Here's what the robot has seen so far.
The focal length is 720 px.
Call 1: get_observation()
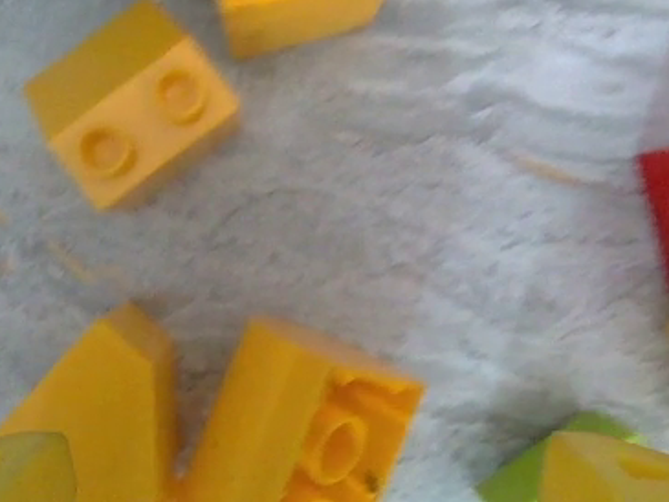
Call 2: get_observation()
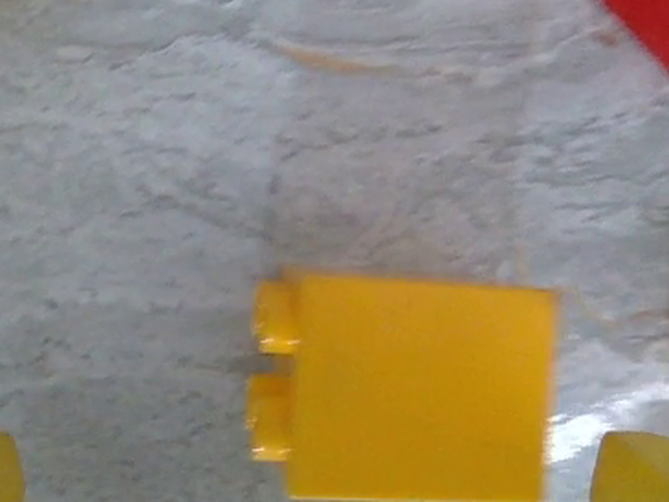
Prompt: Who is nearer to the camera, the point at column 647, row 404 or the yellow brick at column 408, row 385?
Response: the yellow brick at column 408, row 385

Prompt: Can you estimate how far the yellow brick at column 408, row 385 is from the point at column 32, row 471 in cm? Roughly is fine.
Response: roughly 7 cm

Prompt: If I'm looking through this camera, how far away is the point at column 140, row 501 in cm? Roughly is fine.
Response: roughly 13 cm

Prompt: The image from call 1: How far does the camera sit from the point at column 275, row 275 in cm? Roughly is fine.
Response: roughly 16 cm

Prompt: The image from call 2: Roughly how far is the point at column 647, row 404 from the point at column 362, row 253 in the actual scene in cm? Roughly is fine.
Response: roughly 6 cm

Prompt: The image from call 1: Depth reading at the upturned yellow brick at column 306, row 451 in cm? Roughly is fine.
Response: roughly 13 cm

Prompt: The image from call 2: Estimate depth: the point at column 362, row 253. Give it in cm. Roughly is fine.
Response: roughly 14 cm

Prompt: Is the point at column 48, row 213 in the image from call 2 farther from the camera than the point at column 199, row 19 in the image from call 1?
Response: no

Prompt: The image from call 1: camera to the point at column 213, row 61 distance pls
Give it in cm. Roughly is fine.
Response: roughly 15 cm

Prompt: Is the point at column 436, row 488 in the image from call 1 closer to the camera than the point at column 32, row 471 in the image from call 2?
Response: no

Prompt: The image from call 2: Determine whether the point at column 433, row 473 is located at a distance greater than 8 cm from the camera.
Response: yes

